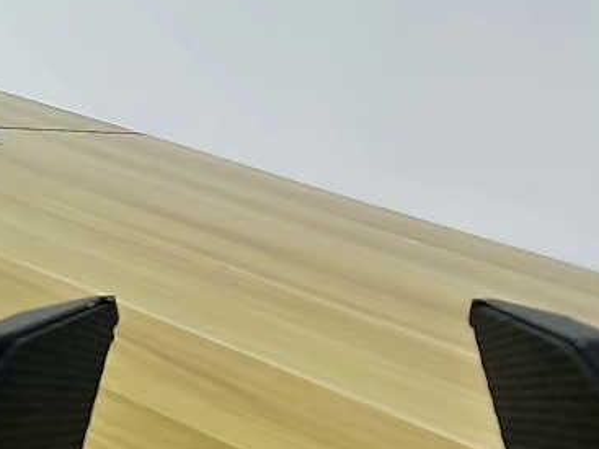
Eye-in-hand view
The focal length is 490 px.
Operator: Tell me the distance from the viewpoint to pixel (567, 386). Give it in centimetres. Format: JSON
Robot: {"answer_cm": 6.8}
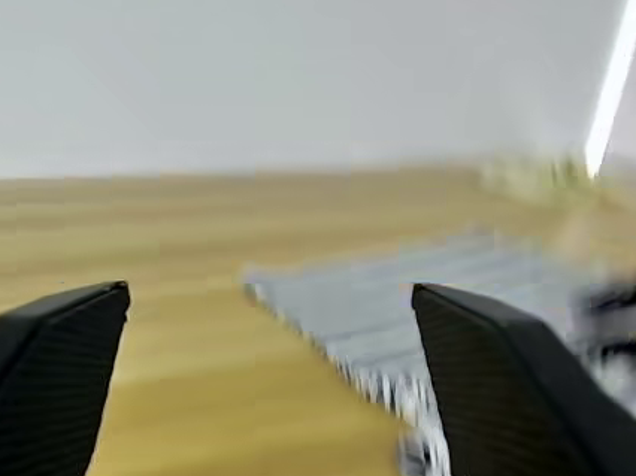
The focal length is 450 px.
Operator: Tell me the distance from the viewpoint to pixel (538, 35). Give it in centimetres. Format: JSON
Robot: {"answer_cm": 83.4}
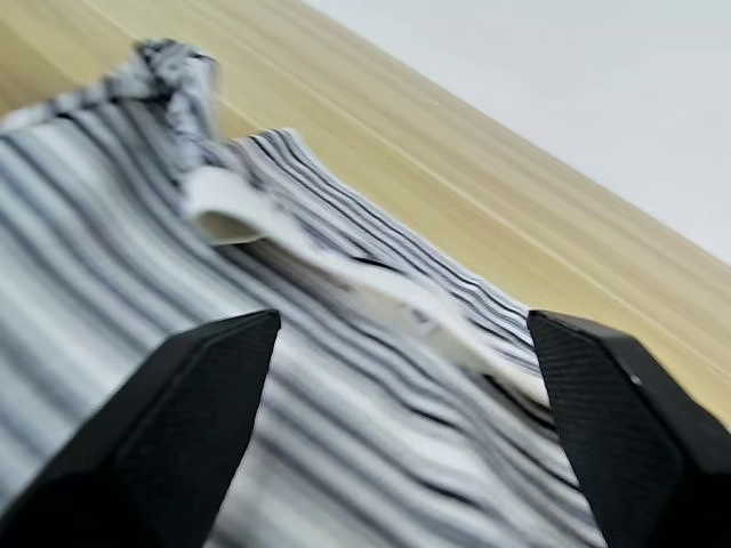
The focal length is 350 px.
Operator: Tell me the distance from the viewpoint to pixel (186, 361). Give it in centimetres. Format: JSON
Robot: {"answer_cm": 6.1}
